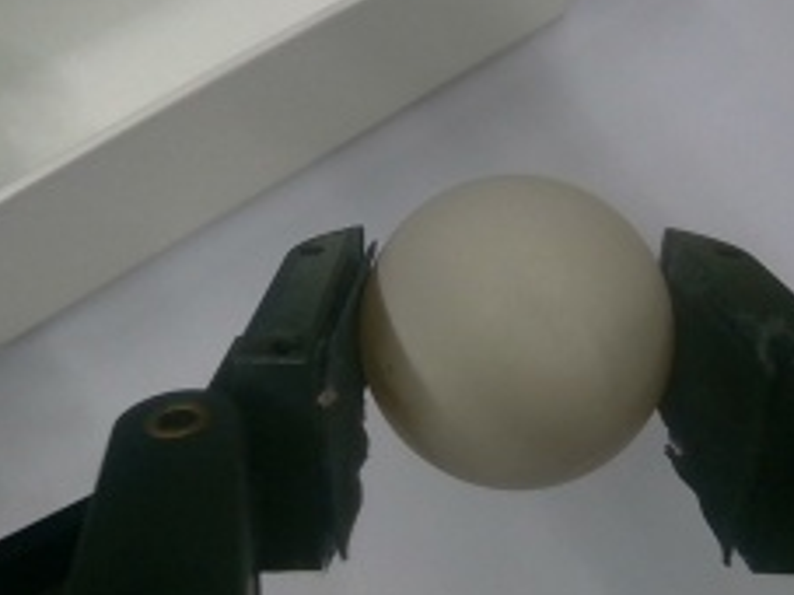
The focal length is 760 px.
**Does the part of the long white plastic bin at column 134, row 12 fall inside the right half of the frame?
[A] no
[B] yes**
A

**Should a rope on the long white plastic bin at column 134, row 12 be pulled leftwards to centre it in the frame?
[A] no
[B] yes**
A

